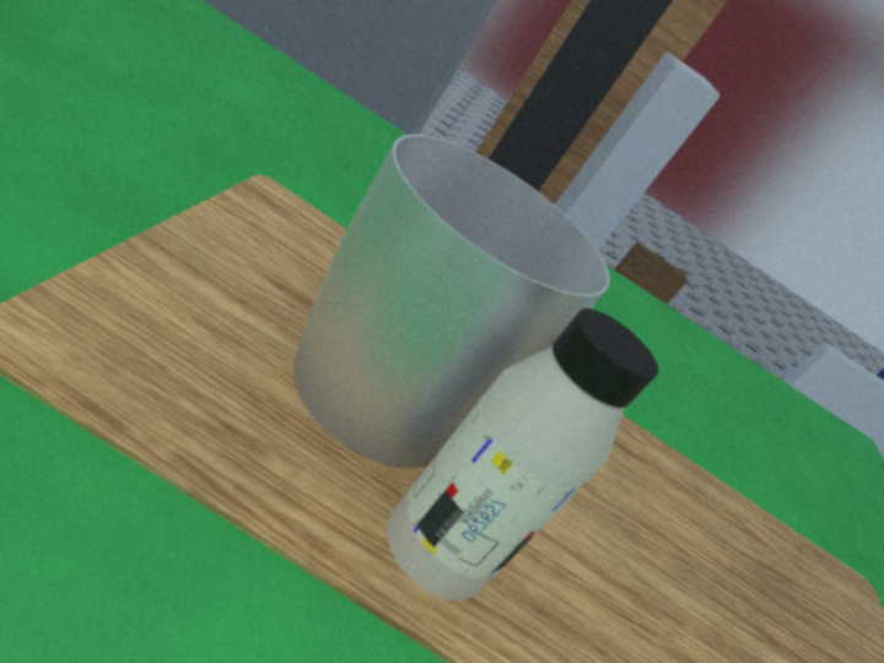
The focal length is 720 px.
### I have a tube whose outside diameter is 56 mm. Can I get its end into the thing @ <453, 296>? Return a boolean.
True

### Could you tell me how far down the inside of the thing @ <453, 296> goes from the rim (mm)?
100

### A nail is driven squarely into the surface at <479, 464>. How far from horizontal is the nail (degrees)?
0

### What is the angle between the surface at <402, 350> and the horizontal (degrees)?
87

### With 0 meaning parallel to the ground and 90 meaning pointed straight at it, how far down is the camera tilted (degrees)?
28

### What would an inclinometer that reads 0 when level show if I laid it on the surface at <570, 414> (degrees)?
68

